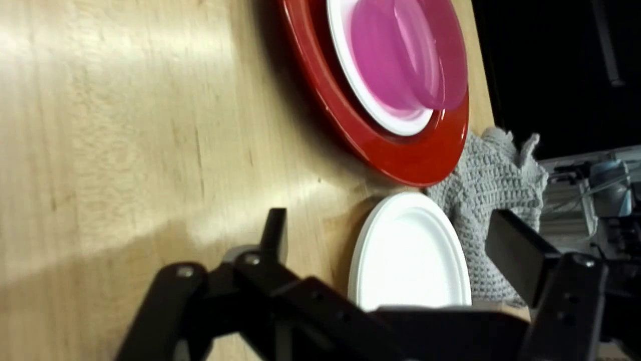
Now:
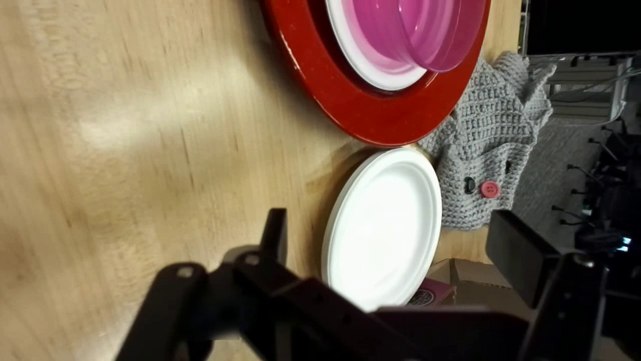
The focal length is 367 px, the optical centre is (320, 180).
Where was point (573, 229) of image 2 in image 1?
out of view
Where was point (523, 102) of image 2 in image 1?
[518, 167]
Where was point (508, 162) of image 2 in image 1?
hidden
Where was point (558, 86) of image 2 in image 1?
hidden
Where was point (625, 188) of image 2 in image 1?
hidden
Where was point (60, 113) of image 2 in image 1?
[74, 80]
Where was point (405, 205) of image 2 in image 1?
[427, 266]
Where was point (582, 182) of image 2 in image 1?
hidden
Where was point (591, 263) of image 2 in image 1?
on the gripper
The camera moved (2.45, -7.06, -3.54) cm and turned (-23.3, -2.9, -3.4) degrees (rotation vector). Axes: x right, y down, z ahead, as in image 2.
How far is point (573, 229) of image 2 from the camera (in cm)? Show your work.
Same point in image 1: out of view, so can't triangulate
Depth by eye ≈ 326.7 cm
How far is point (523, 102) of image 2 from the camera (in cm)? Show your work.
Same point in image 1: (518, 167)
Lens distortion: small
With the camera's turn undone = (518, 167) rotated by (23.3, 2.9, 3.4) degrees = (570, 18)
Parallax in y = 18 − 102 = -84 px
Pixels from centre = 18 − 180 = -162 px
Depth = (focal length × move down − pixels from centre × move ahead) / parallax = (367 × (-7.06) − (-162) × (-3.54)) / (-84) = (-2591.02 − 573.48) / (-84) = -3164.5 / (-84) = 37.7 cm
